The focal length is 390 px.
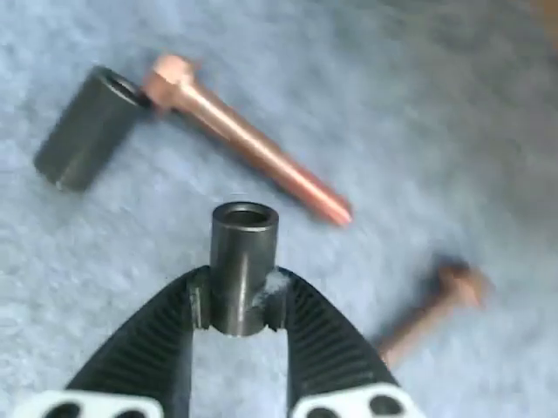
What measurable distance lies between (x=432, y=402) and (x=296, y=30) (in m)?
0.153

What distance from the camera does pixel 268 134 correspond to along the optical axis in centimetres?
12.8

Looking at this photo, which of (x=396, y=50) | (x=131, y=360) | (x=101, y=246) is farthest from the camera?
(x=101, y=246)

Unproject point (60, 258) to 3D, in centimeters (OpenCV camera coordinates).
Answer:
(-7.6, 1.9, 14.2)

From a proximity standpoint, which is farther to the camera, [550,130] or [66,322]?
[66,322]

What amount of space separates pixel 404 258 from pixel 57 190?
4.84 inches

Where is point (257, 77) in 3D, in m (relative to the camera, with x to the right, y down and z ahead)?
(-0.005, -0.039, 0.122)

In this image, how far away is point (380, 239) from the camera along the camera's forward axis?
0.140m

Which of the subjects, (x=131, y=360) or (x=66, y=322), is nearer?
(x=131, y=360)

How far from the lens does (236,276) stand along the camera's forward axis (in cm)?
10.8

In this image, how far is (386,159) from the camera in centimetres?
13.1

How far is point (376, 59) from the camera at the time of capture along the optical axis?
0.121m

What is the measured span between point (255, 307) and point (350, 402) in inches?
1.64

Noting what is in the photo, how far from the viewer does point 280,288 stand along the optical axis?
114 millimetres

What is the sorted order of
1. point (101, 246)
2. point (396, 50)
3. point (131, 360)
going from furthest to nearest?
point (101, 246), point (396, 50), point (131, 360)

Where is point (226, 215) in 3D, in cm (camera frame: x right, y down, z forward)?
(-1.3, 0.3, 11.1)

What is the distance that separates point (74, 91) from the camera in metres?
0.124

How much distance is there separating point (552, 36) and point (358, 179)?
0.229 ft

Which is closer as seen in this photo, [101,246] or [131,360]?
[131,360]

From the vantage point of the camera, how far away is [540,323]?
0.151m

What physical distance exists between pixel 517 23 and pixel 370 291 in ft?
0.321

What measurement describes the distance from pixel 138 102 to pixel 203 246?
53 millimetres

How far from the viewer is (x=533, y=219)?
0.451ft
